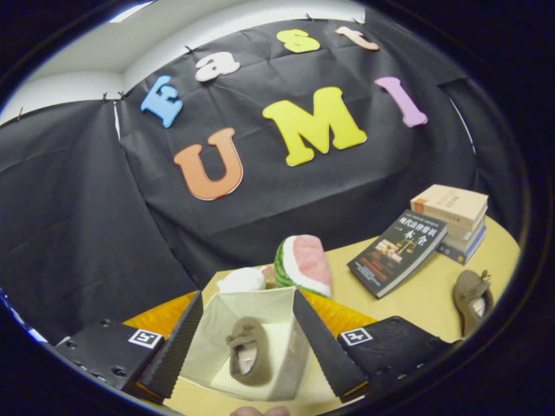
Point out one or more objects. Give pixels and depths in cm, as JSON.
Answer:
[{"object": "open storage box", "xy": [276, 303], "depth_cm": 32.9}, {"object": "watermelon plush", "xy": [305, 264], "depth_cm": 44.3}]

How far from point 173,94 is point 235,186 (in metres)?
0.704

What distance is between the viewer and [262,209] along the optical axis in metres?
0.786

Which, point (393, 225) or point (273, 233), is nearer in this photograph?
point (393, 225)

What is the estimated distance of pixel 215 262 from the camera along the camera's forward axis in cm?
92.1

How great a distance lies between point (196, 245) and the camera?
90.2 centimetres

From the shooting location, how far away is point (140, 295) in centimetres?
63.9

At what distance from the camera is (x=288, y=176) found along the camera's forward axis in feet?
2.453

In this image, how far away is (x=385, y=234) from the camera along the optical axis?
1.605ft

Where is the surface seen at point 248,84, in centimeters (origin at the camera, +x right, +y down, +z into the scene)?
(-10.2, -63.9, 64.6)

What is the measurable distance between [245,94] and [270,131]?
0.790 ft

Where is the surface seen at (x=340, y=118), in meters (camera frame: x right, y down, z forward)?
(0.271, -0.416, 0.651)

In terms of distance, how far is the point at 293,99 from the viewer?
2.137 feet

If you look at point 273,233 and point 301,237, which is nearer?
point 301,237

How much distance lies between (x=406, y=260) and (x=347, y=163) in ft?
1.593

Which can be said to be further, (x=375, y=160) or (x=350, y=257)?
(x=375, y=160)

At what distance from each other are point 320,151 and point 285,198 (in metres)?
0.267

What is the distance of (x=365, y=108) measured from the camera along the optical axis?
0.615 meters
